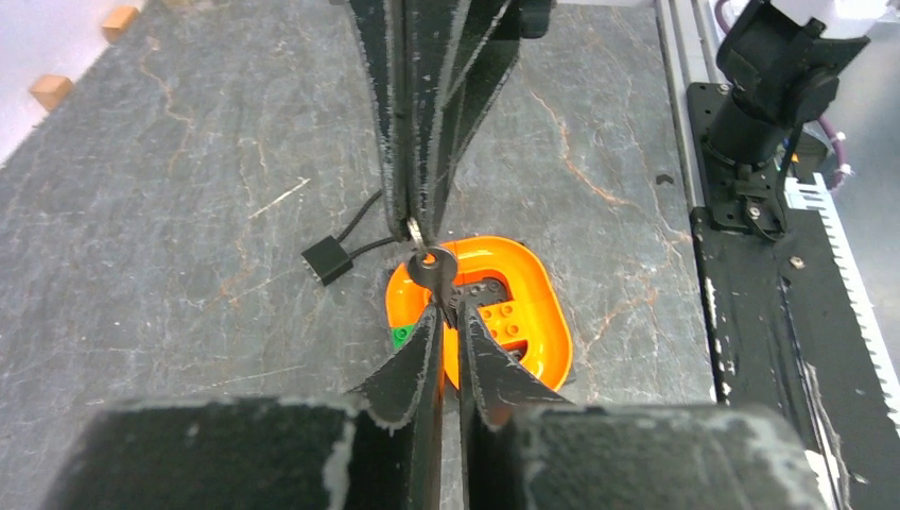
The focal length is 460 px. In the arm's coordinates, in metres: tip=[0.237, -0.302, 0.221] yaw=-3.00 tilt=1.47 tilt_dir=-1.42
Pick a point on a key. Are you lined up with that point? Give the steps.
Key: at (432, 275)
Where the gripper would land if it went straight down: (451, 313)
Offset right in the picture ≈ -0.004 m
Offset up in the picture ≈ 0.004 m
Picture right, in the arm's axes = (cos(yaw), sin(yaw)) = (cos(-3.00), sin(-3.00)) = (-0.990, -0.141)
Picture up, in the arm's axes = (-sin(yaw), cos(yaw)) = (0.141, -0.990)
Move = offset right × picture right + offset up × picture up = -0.004 × (-0.990, -0.141) + 0.004 × (0.141, -0.990) = (0.005, -0.003) m
New position = tip + move = (0.237, -0.302) + (0.005, -0.003) = (0.242, -0.305) m
Length of the move = √(0.005² + (-0.003)²) = 0.006 m
Lined up (within 0.02 m)? 0.006 < 0.02, so yes
